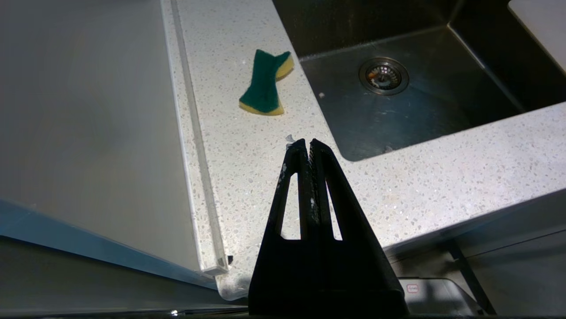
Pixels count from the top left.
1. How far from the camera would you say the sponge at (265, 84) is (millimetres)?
Somewhere near 352 millimetres.
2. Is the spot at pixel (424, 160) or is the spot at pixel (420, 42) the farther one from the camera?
The farther one is the spot at pixel (420, 42).
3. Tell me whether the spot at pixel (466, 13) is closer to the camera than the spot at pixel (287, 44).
no
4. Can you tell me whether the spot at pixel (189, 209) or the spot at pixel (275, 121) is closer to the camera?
Looks like the spot at pixel (189, 209).
